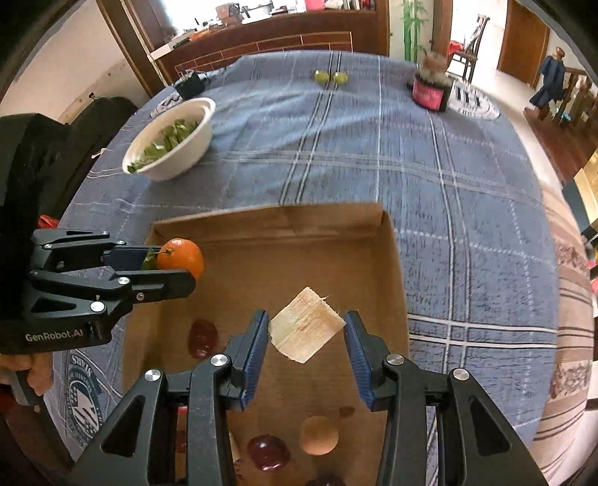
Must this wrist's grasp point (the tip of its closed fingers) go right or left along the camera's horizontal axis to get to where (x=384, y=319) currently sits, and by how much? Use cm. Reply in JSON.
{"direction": "right", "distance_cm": 5.5}

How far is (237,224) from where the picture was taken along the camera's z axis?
180 millimetres

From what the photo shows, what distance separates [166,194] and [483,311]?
0.360m

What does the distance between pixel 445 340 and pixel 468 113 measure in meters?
0.337

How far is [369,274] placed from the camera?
17.1 centimetres

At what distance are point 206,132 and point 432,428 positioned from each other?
37.5 cm

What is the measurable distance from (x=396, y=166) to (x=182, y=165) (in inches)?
9.80

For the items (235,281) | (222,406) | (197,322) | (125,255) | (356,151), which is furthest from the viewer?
(356,151)

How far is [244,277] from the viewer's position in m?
0.185

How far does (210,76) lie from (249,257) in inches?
19.07

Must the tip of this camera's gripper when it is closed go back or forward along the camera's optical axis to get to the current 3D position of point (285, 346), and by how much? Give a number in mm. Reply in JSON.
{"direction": "back", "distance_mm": 22}

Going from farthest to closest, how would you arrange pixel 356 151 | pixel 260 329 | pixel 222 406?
pixel 356 151 → pixel 260 329 → pixel 222 406

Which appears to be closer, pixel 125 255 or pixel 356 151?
pixel 125 255

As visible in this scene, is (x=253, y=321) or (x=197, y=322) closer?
(x=253, y=321)

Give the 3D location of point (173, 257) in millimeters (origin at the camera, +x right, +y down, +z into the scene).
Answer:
(-84, 0, 132)

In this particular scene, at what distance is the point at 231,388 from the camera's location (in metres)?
0.068

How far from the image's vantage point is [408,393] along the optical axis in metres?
0.059

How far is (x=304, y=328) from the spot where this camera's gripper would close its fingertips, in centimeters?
2.1

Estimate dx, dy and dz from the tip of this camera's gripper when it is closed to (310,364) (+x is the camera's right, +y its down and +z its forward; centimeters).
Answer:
(0.3, 3.9, 2.2)

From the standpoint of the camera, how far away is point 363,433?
0.123 m

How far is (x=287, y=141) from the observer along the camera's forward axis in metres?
0.249

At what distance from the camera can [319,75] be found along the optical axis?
0.989 feet

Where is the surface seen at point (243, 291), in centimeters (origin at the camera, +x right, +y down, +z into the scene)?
(-4.9, 2.8, 18.1)

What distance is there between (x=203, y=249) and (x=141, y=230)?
11.5cm

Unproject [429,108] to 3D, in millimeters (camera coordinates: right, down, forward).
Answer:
(183, -217, 248)

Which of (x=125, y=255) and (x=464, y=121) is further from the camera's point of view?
(x=464, y=121)

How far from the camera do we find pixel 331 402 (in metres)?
0.137
